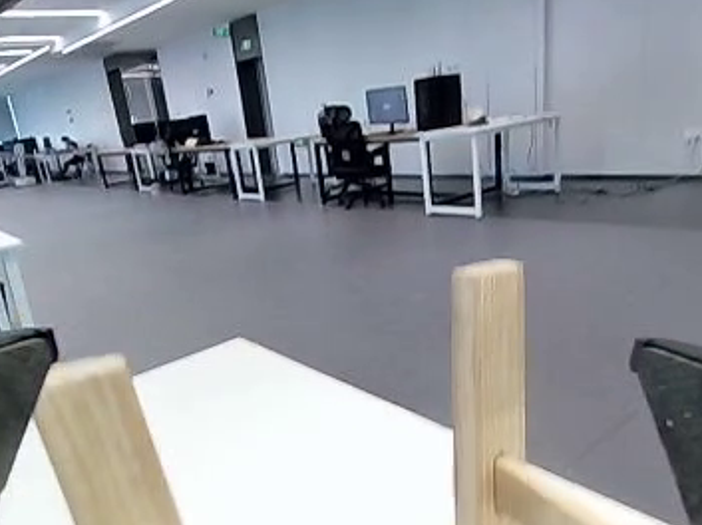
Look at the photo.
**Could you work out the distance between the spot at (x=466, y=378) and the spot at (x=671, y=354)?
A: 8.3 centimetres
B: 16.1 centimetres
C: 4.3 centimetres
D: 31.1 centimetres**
B

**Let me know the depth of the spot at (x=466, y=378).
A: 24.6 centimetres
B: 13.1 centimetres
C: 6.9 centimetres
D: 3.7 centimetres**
A

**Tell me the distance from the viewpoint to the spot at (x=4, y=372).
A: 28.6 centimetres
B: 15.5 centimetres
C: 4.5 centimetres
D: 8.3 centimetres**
D

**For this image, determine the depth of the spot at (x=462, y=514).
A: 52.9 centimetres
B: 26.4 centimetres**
B

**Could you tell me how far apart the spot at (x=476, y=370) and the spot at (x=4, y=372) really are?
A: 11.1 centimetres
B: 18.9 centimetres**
B

